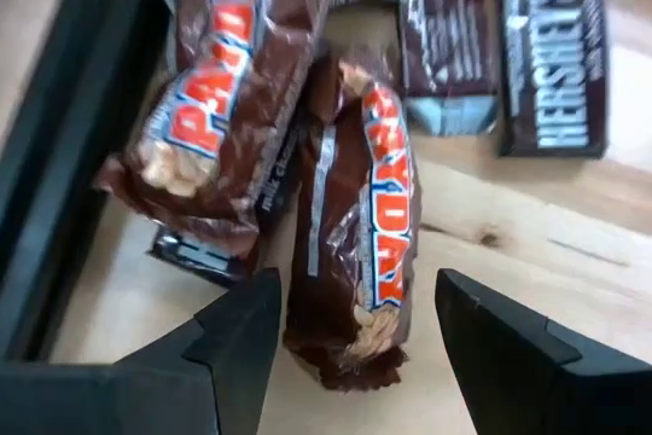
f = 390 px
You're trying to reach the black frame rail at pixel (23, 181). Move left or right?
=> left
